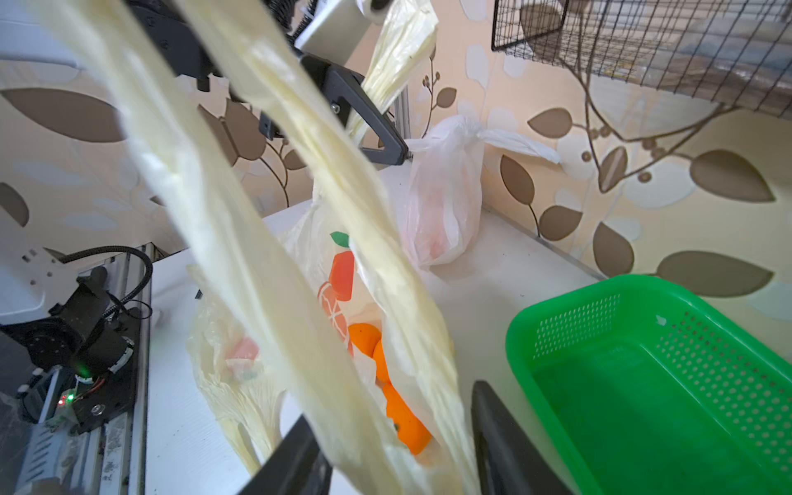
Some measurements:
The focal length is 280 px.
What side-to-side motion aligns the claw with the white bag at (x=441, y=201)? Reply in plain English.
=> The lateral move that lines the hand up with the white bag at (x=441, y=201) is 6.5 cm to the right.
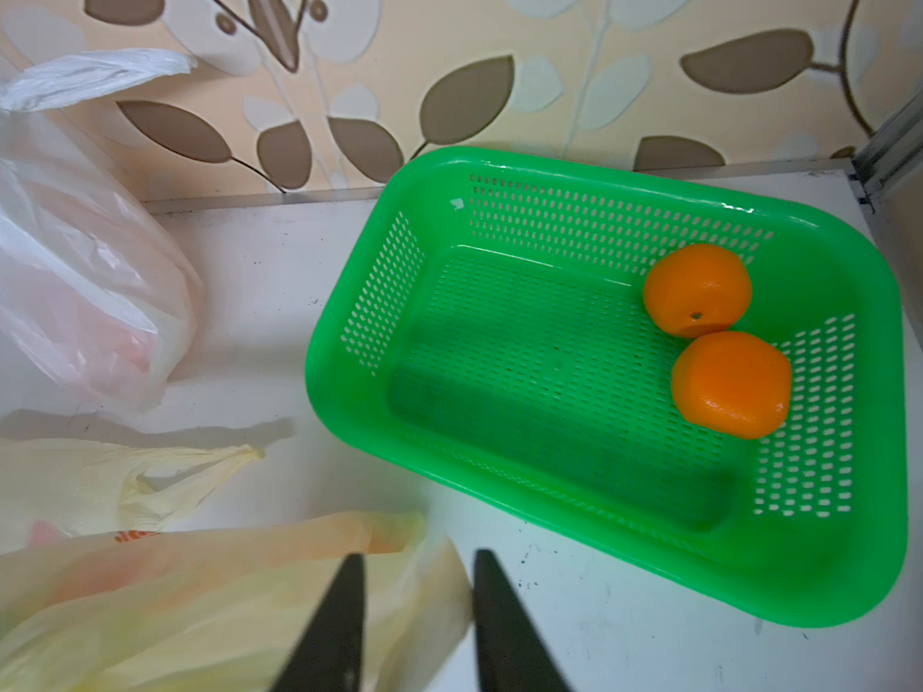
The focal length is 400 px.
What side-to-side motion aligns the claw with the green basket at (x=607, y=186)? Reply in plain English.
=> The lateral move that lines the hand up with the green basket at (x=607, y=186) is 15.6 cm to the right.
